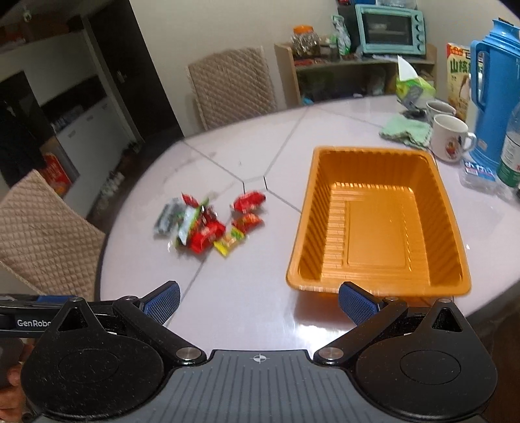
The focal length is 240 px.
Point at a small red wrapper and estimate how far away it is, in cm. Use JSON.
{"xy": [246, 203], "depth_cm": 41.5}
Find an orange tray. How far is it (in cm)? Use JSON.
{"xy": [378, 224], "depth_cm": 35.1}
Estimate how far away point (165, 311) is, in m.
0.107
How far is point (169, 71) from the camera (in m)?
1.237
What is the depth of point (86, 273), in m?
0.872
